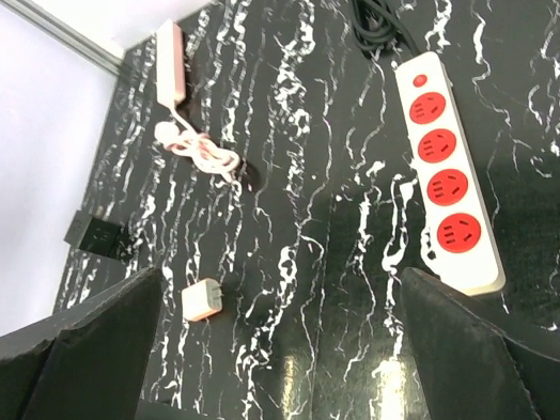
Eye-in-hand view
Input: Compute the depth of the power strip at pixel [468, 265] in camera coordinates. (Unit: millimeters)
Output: Depth: 344 millimeters.
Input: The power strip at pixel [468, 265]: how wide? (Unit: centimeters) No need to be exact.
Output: I'd say 5 centimeters.
